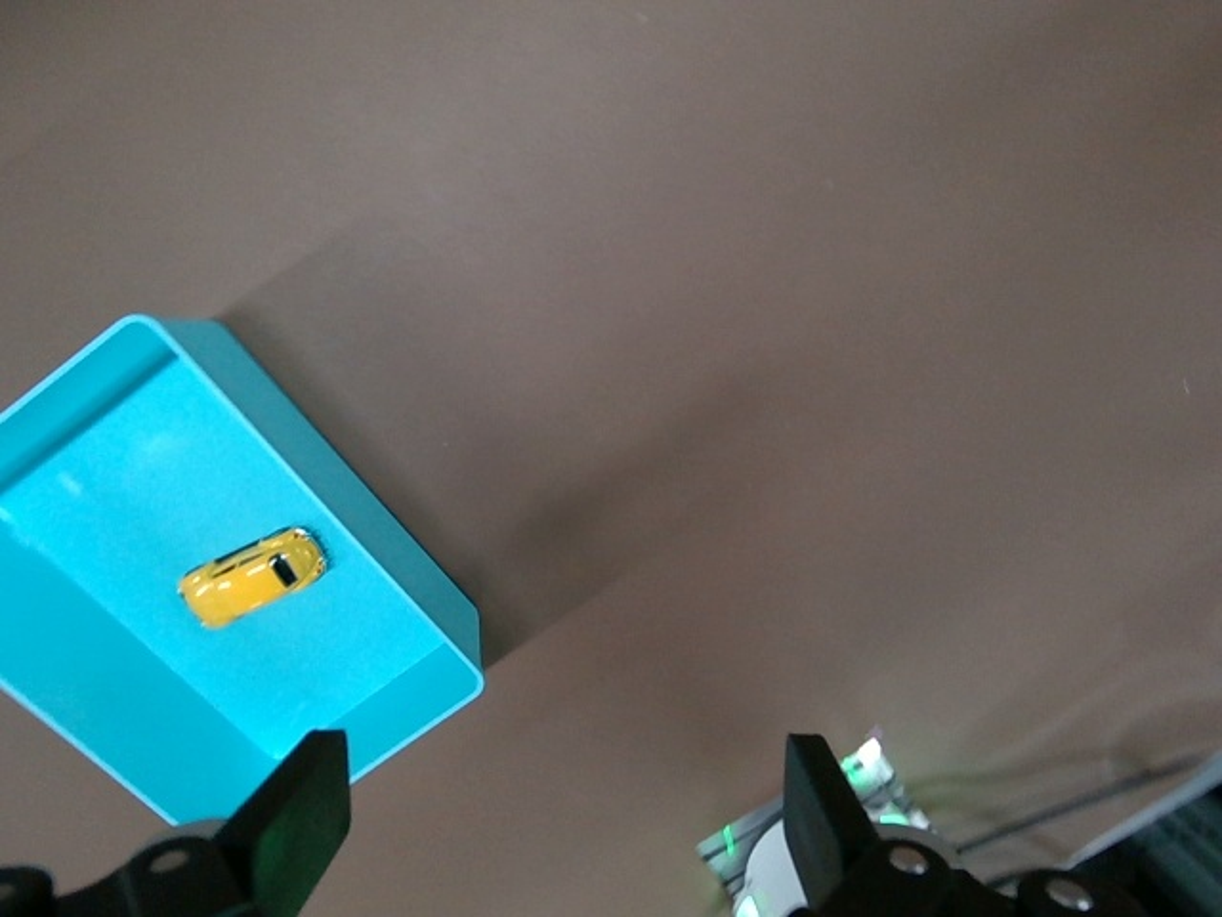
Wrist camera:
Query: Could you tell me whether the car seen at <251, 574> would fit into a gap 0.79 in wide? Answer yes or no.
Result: No.
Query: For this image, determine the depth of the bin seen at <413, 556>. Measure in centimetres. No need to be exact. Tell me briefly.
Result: The camera sees the bin seen at <413, 556> at a depth of 55 cm.
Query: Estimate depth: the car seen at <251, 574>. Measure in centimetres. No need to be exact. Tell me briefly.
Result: The car seen at <251, 574> lies at roughly 54 cm from the camera.
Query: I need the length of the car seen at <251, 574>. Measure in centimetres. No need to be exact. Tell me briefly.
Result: The estimated length of the car seen at <251, 574> is 11 cm.
